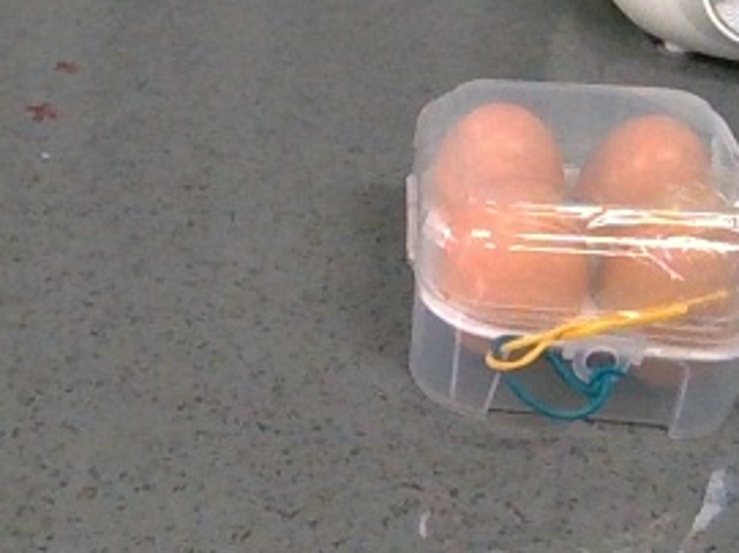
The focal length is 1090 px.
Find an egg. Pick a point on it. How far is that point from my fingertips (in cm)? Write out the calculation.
Where the fingertips would meet: pixel (352, 472), depth ≈ 10.2 cm
Egg: pixel (650, 164), depth ≈ 33.3 cm
Forward = object depth - fingertip depth = 33.3 - 10.2 = 23.1 cm
Right of the fingertips ≈ 11.2 cm
Down from the fingertips ≈ -4.6 cm
Distance = sqrt(forward^2 + right^2 + down^2) = sqrt(23.1^2 + 11.2^2 + (-4.6)^2) = 26.1 cm
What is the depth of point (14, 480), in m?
0.285
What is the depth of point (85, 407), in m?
0.310
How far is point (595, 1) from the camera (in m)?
0.625
